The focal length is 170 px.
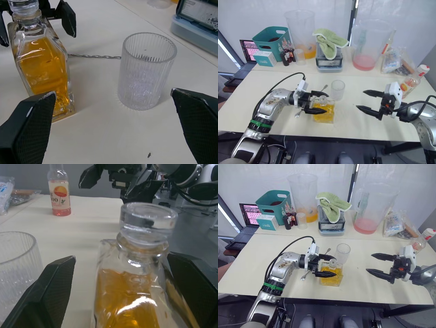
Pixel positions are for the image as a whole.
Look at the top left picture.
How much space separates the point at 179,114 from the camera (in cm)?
10.0

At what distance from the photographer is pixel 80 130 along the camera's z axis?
23.6cm

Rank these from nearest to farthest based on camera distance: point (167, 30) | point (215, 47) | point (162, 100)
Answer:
point (162, 100)
point (215, 47)
point (167, 30)

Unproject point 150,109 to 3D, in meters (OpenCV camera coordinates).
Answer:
(0.064, 0.042, 0.269)

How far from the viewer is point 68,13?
0.228 metres

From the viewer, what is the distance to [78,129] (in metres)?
0.236

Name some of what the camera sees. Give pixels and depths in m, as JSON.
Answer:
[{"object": "long spoon", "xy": [94, 56], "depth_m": 0.348}]

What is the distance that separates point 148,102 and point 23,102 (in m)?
0.205

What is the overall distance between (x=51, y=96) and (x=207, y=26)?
1.314ft

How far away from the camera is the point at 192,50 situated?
38.8cm

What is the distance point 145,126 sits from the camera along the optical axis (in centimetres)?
24.7

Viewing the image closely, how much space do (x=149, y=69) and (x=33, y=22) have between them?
0.140 m

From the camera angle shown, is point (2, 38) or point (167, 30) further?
point (167, 30)

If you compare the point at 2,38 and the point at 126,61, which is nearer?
the point at 2,38

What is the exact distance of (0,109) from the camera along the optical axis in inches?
9.73

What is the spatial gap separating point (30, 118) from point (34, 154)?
1.5 centimetres

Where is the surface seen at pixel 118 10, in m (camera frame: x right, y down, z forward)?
(0.028, -0.212, 0.510)

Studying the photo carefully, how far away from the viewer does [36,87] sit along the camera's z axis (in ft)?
0.631
